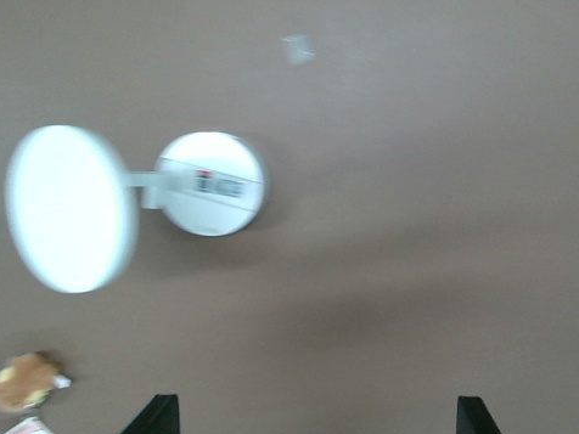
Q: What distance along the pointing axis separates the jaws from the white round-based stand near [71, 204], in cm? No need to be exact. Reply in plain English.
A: Projected onto the approach axis, the distance from the fingertips to the white round-based stand near [71, 204] comes to 16 centimeters.
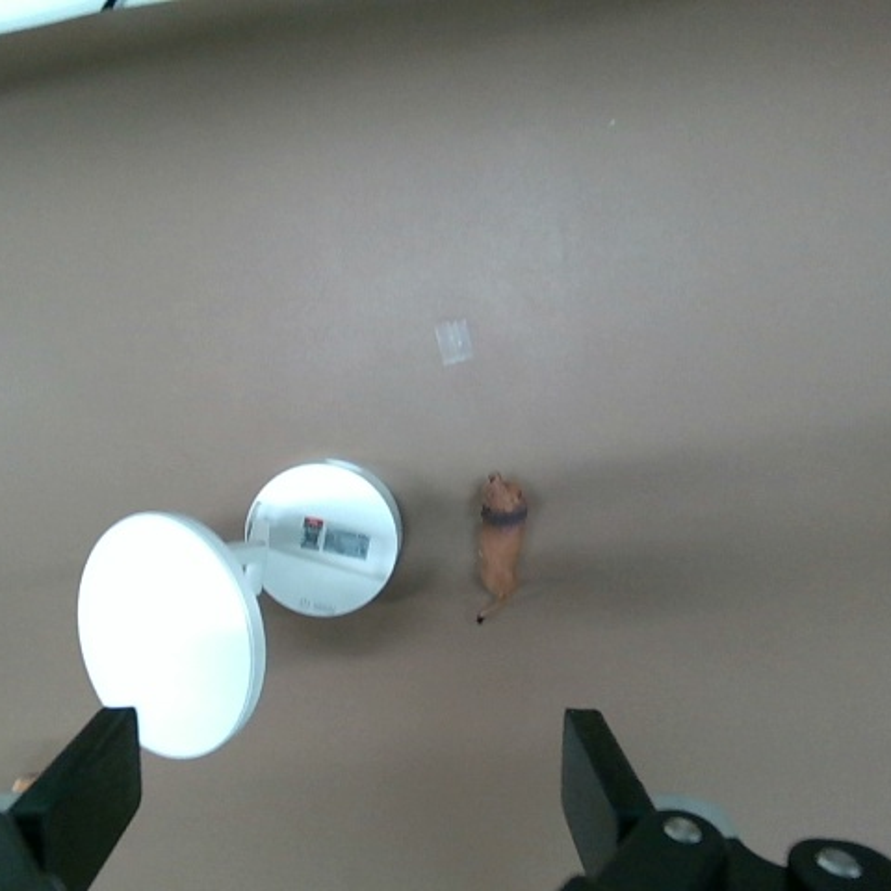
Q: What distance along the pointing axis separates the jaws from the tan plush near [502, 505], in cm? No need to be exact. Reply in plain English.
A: Projected onto the approach axis, the distance from the fingertips to the tan plush near [502, 505] comes to 32 centimeters.
